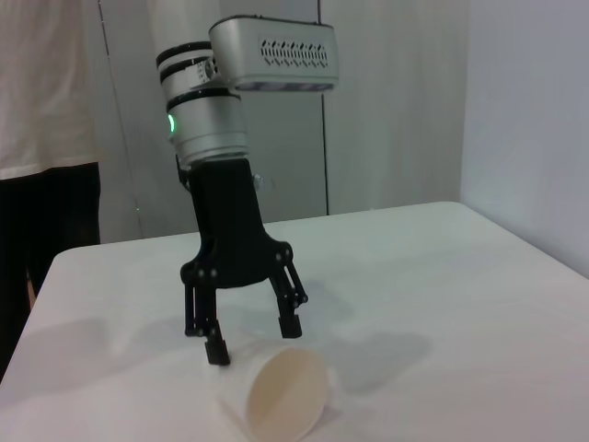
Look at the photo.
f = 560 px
the surface at x=161, y=420 z distance from camera = 46.2 cm
the surface at x=454, y=244 z distance from camera = 77.1 cm
camera-to-surface at x=160, y=203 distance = 202.9 cm
nearer item, the surface at x=314, y=266 vs the surface at x=155, y=383 = the surface at x=155, y=383
measured distance the surface at x=148, y=129 to the surface at x=155, y=383 = 154.9 cm
camera range to the surface at x=453, y=421 = 44.9 cm
measured depth of the surface at x=148, y=129 = 193.3 cm
est. distance the surface at x=161, y=420 to the surface at x=160, y=203 = 163.2 cm
